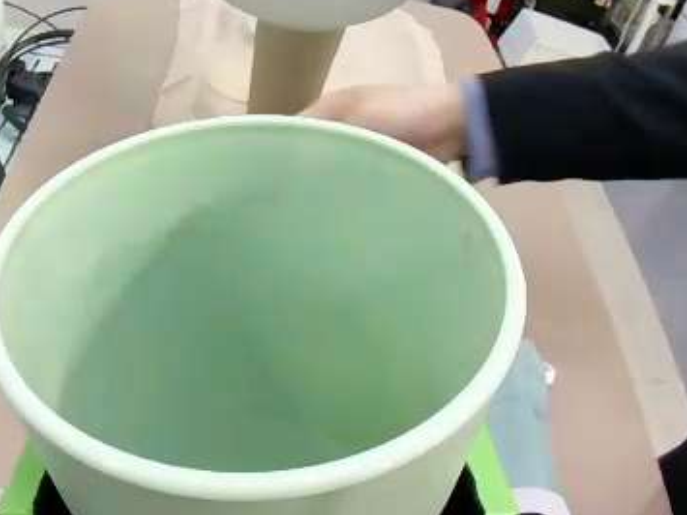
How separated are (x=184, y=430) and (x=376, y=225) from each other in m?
0.072

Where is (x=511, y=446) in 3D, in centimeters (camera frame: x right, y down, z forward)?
(13.0, 14.3, 51.4)

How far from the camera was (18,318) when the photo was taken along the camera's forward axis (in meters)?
0.099

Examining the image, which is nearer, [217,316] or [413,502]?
[413,502]

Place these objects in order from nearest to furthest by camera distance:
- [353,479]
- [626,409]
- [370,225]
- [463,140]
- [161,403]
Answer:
[353,479]
[370,225]
[161,403]
[463,140]
[626,409]

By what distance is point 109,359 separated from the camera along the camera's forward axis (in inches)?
5.38

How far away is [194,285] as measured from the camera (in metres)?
0.144

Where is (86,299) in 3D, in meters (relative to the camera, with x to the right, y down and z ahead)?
(-0.048, 0.008, 0.125)

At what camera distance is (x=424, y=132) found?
0.456m

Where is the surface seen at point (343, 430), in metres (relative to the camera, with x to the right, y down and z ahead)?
(0.001, 0.040, 0.161)

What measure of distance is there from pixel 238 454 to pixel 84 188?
85 mm

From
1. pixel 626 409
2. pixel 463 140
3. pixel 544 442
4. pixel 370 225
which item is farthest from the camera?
pixel 626 409

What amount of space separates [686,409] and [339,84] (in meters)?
1.606

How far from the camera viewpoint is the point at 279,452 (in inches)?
6.75

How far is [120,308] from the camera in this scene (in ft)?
0.443

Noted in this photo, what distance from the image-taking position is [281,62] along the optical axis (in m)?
0.620

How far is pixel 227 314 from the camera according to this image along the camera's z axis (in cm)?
15.0

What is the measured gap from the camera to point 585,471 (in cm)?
53.2

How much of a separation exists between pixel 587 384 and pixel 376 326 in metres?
0.516

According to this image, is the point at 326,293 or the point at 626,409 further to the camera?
the point at 626,409

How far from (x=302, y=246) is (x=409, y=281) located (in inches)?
0.94

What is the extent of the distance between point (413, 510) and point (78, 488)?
1.71 inches

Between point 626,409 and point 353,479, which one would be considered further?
point 626,409
